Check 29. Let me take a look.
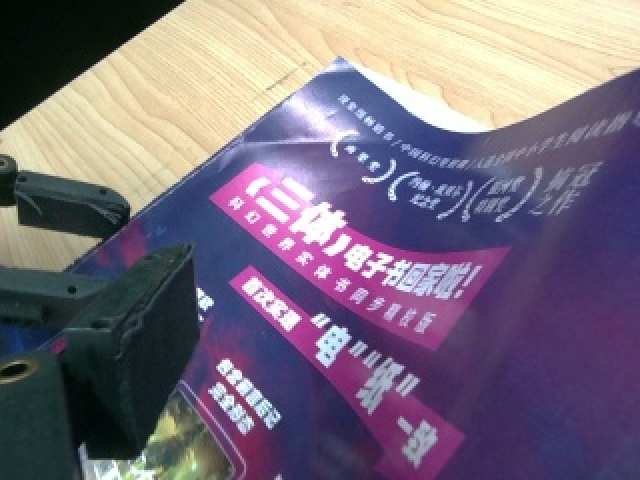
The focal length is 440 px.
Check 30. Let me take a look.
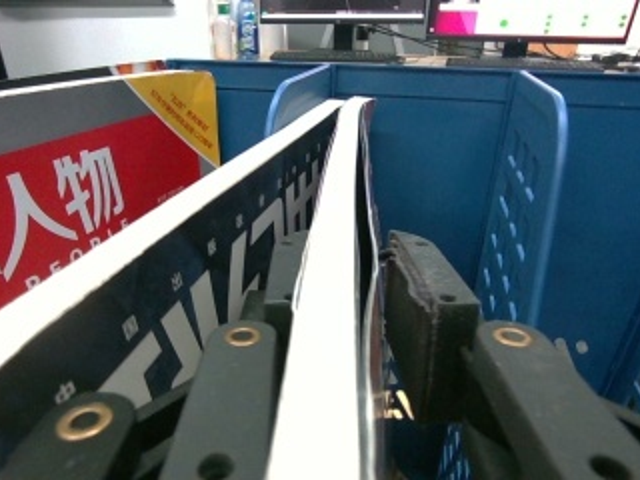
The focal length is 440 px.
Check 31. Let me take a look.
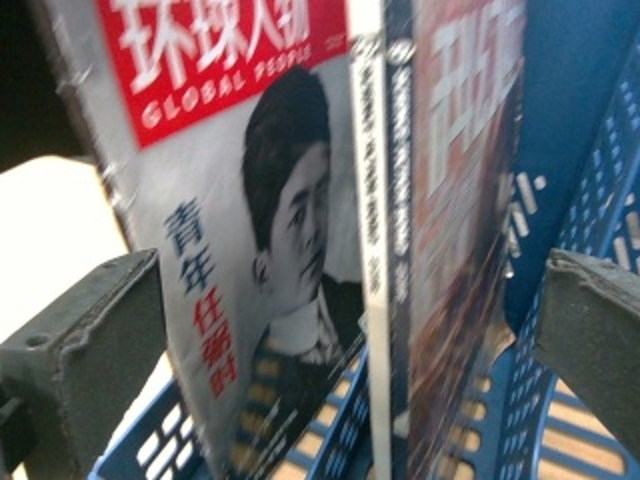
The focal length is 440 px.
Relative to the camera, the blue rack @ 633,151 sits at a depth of 16.8 centimetres.
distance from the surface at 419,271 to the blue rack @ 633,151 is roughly 11.1 centimetres
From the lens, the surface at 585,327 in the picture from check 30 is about 23.1 centimetres away.
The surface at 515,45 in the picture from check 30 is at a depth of 146.4 centimetres.
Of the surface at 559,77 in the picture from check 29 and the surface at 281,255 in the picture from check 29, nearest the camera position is the surface at 281,255 in the picture from check 29.
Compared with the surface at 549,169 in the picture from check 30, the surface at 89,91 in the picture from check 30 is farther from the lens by 3.2 centimetres.
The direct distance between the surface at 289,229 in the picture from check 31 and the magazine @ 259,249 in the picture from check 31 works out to 3.3 centimetres.
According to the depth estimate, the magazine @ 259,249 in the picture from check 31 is 20.7 centimetres from the camera.
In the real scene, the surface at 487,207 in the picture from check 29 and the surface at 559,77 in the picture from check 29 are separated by 10.6 centimetres, point to point.
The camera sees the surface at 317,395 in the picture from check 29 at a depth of 12.8 centimetres.
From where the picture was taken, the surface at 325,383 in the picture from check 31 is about 29.9 centimetres away.
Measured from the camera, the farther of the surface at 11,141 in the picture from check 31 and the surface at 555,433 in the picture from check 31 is the surface at 11,141 in the picture from check 31.
